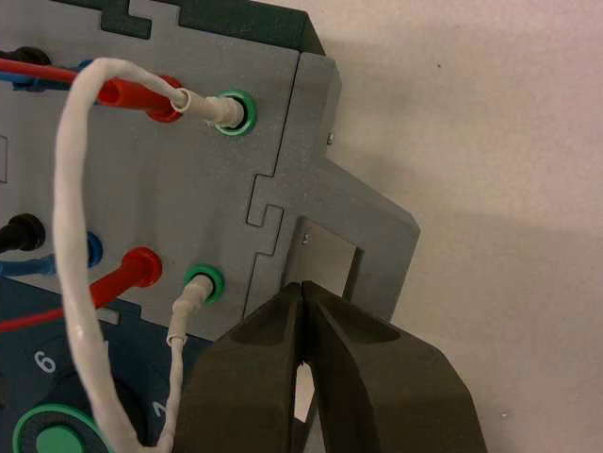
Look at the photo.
How far away does the surface at 127,104 sit from the point where this was shot in m?
0.099 m
How far away does the surface at 504,37 sit from the point where this was shot in m?
0.178 m
How far away does the surface at 412,19 sit from the point where this was shot in m?
0.180 m
How far away does the surface at 599,58 sit from the point where this was shot in m?
0.176 m
How far away does the surface at 454,321 sit from the point where this was shot in m?
0.210 m
How far away does the surface at 349,139 sit from the point where this was shot in m?
0.196 m
Camera distance of the surface at 240,397 in m?
0.070 m
